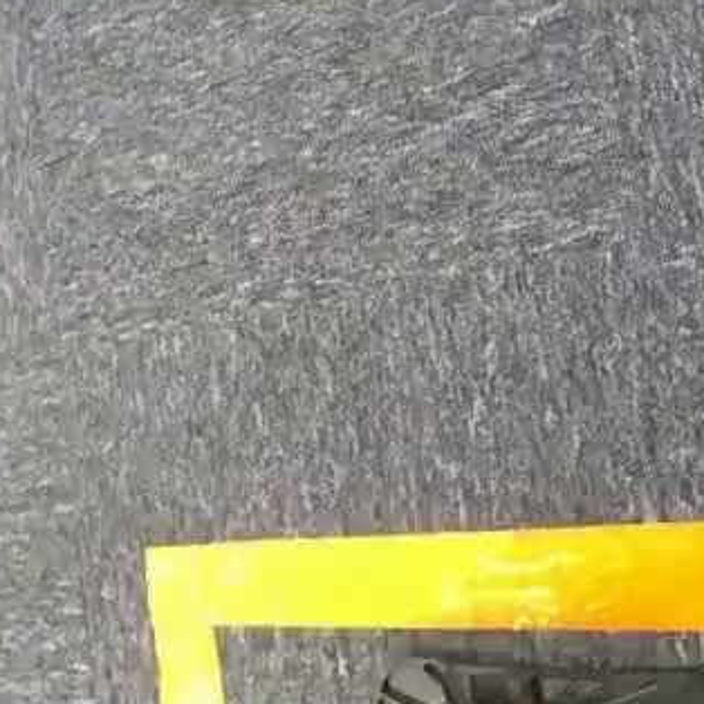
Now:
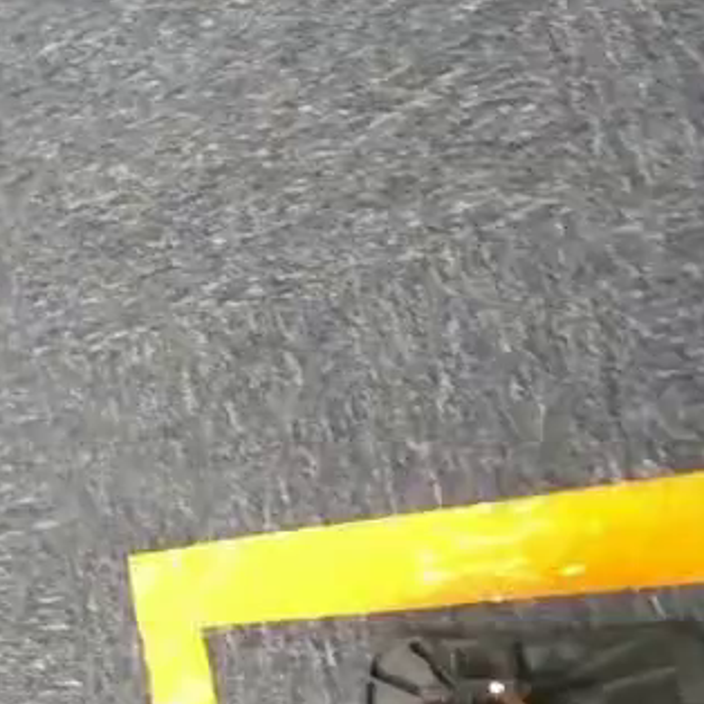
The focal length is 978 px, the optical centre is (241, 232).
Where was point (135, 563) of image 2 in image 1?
[151, 556]
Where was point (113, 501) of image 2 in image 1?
[133, 491]
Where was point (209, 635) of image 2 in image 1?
[221, 634]
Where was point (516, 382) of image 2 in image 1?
[552, 410]
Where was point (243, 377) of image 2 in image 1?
[272, 380]
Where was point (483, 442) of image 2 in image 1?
[513, 468]
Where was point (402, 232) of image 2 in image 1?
[445, 247]
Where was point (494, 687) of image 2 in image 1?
out of view
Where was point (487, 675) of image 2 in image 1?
out of view
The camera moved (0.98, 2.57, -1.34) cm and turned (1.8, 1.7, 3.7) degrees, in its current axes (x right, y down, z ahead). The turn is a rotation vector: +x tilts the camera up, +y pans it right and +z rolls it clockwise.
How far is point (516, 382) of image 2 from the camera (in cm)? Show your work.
Match in image 1: (552, 410)
Lens distortion: small
Corrected for the turn = (552, 410) rotated by (-1.8, -1.7, -3.7) degrees = (534, 421)
Parallax in y = 421 - 382 = 39 px
Pixels from centre = 421 - 232 = 189 px
Depth = (focal length × move down - pixels from centre × move ahead) / parallax = (978 × 2.57 - 189 × (-1.34)) / 39 = (2513.46 - (-253.26)) / 39 = 2766.72 / 39 = 70.9 cm
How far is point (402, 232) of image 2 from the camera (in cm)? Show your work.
Match in image 1: (445, 247)
Lens distortion: small
Corrected for the turn = (445, 247) rotated by (-1.8, -1.7, -3.7) degrees = (417, 265)
Parallax in y = 265 - 232 = 33 px
Pixels from centre = 265 - 232 = 33 px
Depth = (focal length × move down - pixels from centre × move ahead) / parallax = (978 × 2.57 - 33 × (-1.34)) / 33 = (2513.46 - (-44.22)) / 33 = 2557.68 / 33 = 77.5 cm
